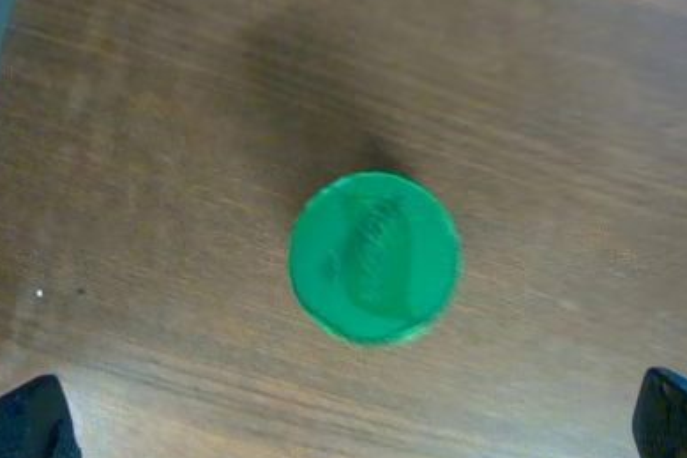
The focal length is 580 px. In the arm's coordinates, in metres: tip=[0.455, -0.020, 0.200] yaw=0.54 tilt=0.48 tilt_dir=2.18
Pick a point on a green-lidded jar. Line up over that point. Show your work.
Green-lidded jar: pixel (373, 250)
Spot straight below the gripper: (366, 296)
Offset right in the picture ≈ 0.002 m
Offset up in the picture ≈ 0.017 m
Picture right, in the arm's axes = (cos(yaw), sin(yaw)) = (cos(0.54), sin(0.54)) = (0.858, 0.514)
Picture up, in the arm's axes = (-sin(yaw), cos(yaw)) = (-0.514, 0.858)
Move = offset right · picture right + offset up · picture up = 0.002 · (0.858, 0.514) + 0.017 · (-0.514, 0.858) = (-0.007, 0.016) m
Goal = tip + move = (0.455, -0.020) + (-0.007, 0.016) = (0.448, -0.004) m
Length of the move = √((-0.007)² + 0.016²) = 0.017 m
Lined up already (within 0.02 m)? 0.017 < 0.02, so yes
